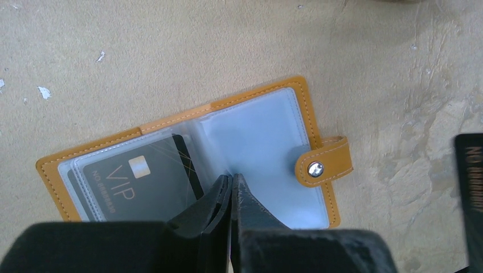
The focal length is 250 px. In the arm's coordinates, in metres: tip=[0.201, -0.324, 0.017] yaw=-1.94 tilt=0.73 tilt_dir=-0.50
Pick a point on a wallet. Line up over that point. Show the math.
Wallet: at (133, 176)
Going straight down, the gripper lands at: (231, 177)
Gap right in the picture ≈ -0.058 m
Gap up in the picture ≈ 0.003 m
Picture right, in the arm's axes = (cos(yaw), sin(yaw)) = (cos(-1.94), sin(-1.94)) = (-0.361, -0.933)
Picture up, in the arm's axes = (-sin(yaw), cos(yaw)) = (0.933, -0.361)
Move = gap right × picture right + gap up × picture up = -0.058 × (-0.361, -0.933) + 0.003 × (0.933, -0.361) = (0.024, 0.053) m
Target = tip + move = (0.201, -0.324) + (0.024, 0.053) = (0.225, -0.271) m
Distance to move = √(0.024² + 0.053²) = 0.058 m
Lined up before moving (within 0.02 m)? 0.058 ≥ 0.02, so no
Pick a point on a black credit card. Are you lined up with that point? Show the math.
Black credit card: at (468, 141)
Going straight down, the gripper lands at: (231, 177)
Gap right in the picture ≈ 0.170 m
Gap up in the picture ≈ 0.022 m
Picture right, in the arm's axes = (cos(yaw), sin(yaw)) = (cos(-1.94), sin(-1.94)) = (-0.361, -0.933)
Picture up, in the arm's axes = (-sin(yaw), cos(yaw)) = (0.933, -0.361)
Move = gap right × picture right + gap up × picture up = 0.170 × (-0.361, -0.933) + 0.022 × (0.933, -0.361) = (-0.041, -0.167) m
Target = tip + move = (0.201, -0.324) + (-0.041, -0.167) = (0.160, -0.491) m
Distance to move = √((-0.041)² + (-0.167)²) = 0.172 m
Lined up (within 0.02 m)? 0.172 ≥ 0.02, so no
